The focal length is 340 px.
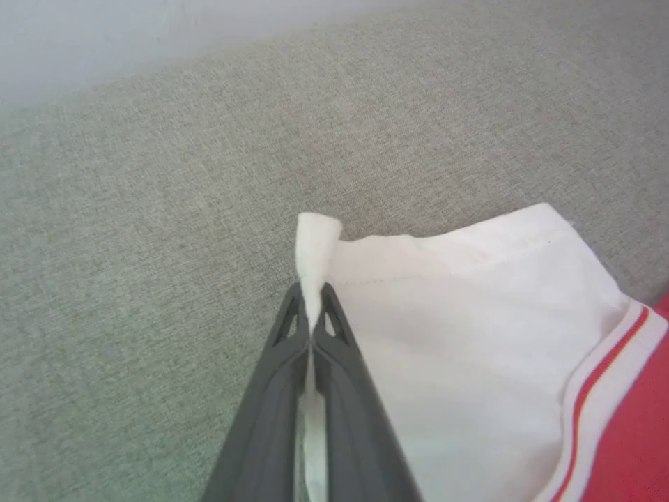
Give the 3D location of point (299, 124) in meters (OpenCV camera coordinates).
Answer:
(-0.018, -0.064, 0.172)

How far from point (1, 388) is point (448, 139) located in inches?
8.43

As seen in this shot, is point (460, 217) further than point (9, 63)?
No

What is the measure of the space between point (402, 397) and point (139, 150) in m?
0.16

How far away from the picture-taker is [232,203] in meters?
0.15

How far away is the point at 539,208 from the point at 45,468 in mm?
219

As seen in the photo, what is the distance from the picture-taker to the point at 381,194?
0.526 feet

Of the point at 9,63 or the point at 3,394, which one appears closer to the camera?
the point at 3,394

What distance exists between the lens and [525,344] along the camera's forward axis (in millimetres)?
138

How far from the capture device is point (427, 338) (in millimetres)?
135

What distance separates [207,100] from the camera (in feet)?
0.57

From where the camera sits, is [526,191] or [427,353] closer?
[427,353]

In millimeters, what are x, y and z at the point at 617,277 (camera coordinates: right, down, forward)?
(130, 12, 160)

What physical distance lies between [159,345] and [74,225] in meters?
0.07

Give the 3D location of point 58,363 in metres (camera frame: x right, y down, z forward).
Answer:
(-0.098, 0.040, 0.118)

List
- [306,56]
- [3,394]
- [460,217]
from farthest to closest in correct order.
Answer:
[306,56]
[460,217]
[3,394]

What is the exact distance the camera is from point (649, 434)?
0.13 meters

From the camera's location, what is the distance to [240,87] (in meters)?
0.18

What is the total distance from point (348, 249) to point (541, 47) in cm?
19.7

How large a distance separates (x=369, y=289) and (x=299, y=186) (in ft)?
0.19

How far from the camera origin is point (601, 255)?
16.2 centimetres

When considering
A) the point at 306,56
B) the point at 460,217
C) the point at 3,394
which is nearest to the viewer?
the point at 3,394

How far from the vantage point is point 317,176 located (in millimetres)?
161
